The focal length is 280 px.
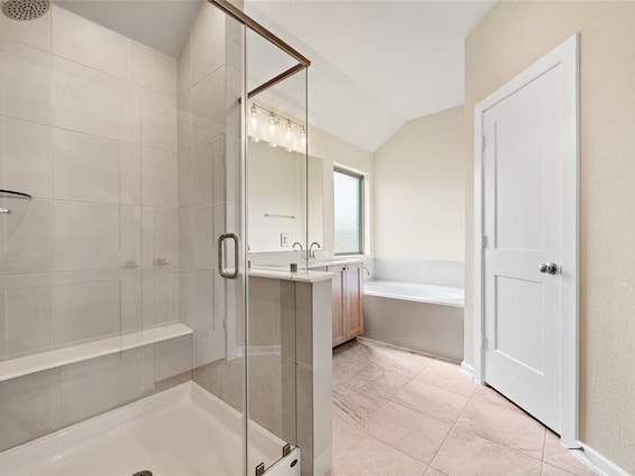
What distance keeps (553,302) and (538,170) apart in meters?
0.74

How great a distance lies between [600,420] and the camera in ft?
4.32

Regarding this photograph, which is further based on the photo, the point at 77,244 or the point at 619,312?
the point at 77,244

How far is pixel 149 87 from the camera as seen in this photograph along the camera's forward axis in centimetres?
164

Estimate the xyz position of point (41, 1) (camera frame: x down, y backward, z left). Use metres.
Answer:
(-1.08, -1.28, 1.26)

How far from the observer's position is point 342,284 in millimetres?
2722

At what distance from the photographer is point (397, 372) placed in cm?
227

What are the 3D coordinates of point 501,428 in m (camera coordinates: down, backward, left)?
(1.06, -1.60, -1.02)

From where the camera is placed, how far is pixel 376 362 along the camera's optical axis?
2.46 meters

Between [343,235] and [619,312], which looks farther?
[343,235]

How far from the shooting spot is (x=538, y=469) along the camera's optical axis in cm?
131

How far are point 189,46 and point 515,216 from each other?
2221mm

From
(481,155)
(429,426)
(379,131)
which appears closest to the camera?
(429,426)

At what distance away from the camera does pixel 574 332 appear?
141 cm

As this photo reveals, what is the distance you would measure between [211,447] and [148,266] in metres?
1.03

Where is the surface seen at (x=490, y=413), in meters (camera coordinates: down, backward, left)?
(1.06, -1.73, -1.04)

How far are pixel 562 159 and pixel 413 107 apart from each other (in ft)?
7.71

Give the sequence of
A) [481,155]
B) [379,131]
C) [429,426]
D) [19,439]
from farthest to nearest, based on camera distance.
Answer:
1. [379,131]
2. [481,155]
3. [429,426]
4. [19,439]

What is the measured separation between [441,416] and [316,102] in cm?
281

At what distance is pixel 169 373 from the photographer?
1.65m

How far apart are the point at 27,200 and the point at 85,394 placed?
1.00 meters

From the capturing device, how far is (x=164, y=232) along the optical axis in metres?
1.71
